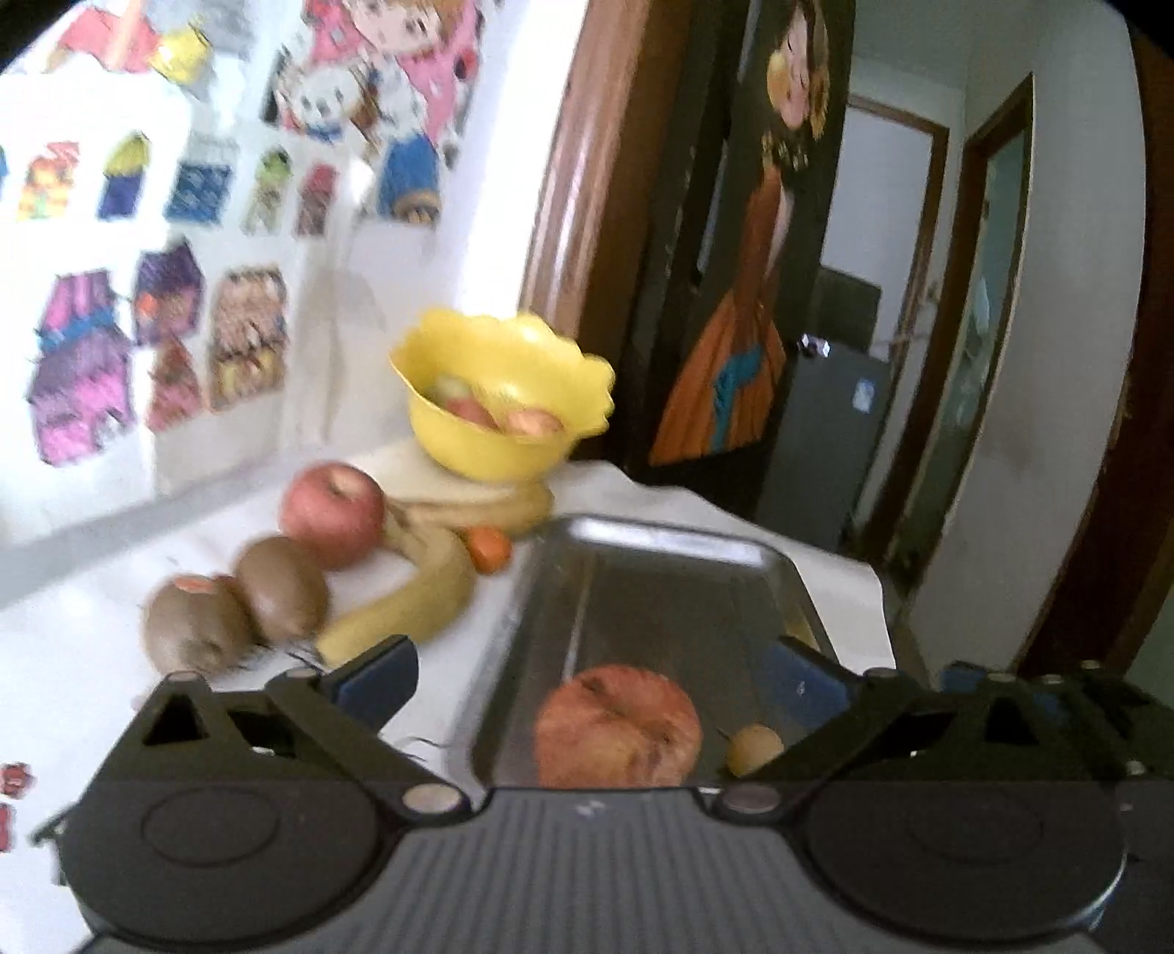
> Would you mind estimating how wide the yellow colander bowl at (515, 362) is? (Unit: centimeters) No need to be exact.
20 cm
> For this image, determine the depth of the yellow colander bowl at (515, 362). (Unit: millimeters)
586 mm
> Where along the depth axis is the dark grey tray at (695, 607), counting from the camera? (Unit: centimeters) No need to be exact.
37 cm
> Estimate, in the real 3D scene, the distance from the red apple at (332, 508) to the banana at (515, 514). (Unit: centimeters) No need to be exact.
14 cm
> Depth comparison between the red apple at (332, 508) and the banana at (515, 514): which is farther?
the banana
